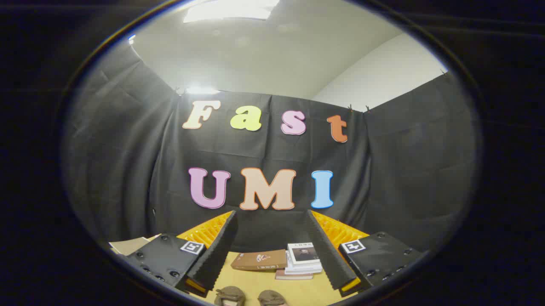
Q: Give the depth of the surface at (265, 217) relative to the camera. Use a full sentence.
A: The surface at (265, 217) has a depth from the camera of 82.8 centimeters.
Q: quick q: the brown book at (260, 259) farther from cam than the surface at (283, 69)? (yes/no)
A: no
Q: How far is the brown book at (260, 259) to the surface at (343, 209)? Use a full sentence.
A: The brown book at (260, 259) and the surface at (343, 209) are 65.2 centimeters apart.
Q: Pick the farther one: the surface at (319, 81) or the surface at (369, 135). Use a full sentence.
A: In this photo, of the surface at (319, 81) and the surface at (369, 135), the more distant one is the surface at (319, 81).
